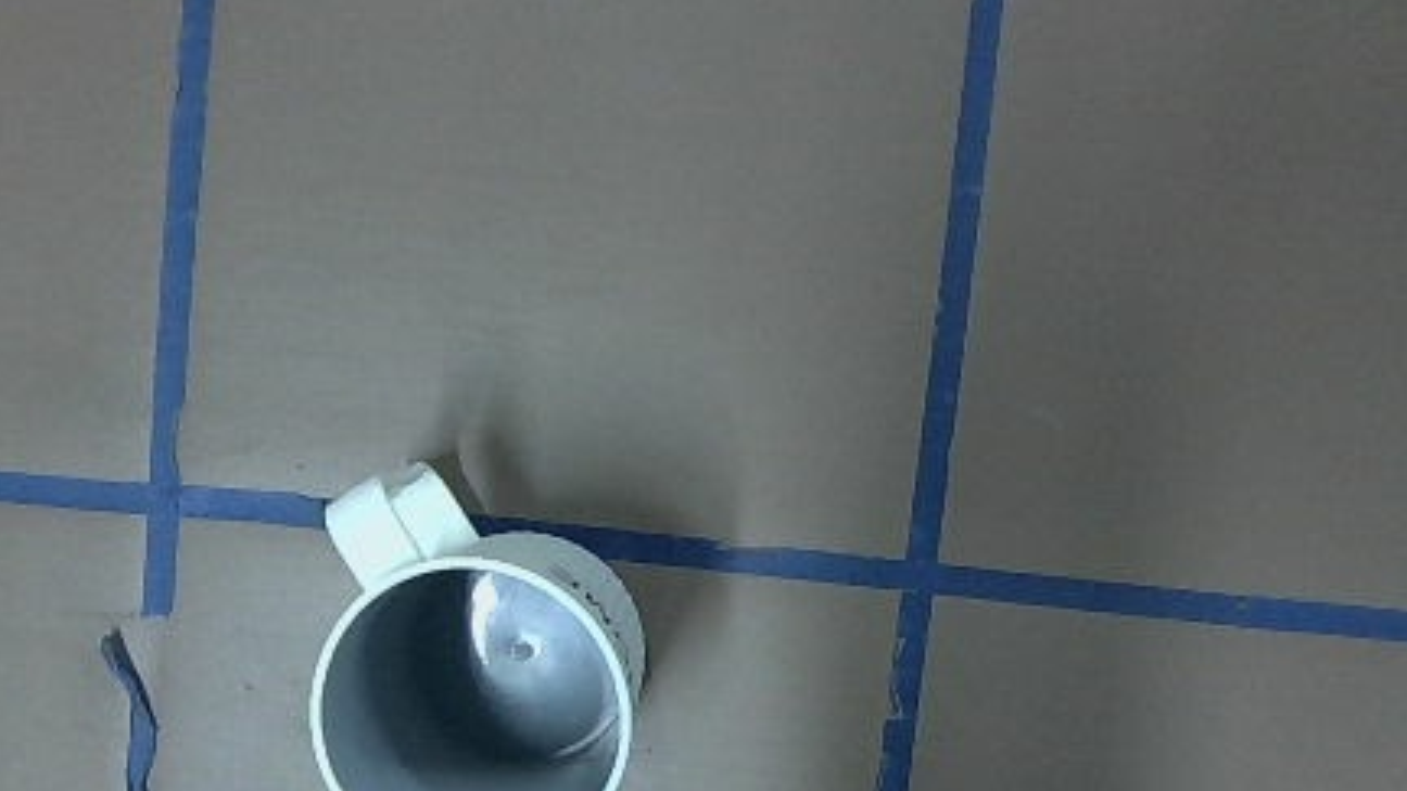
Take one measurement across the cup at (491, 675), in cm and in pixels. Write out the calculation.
Physical size ~ 8.2 cm
Opposite edges: (317, 660), (638, 689)
Size in the image = sqrt((638 - 317)**2 + (689 - 660)**2) = 322 px
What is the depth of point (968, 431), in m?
0.471
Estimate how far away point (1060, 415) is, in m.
0.471
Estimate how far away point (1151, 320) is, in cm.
46.8
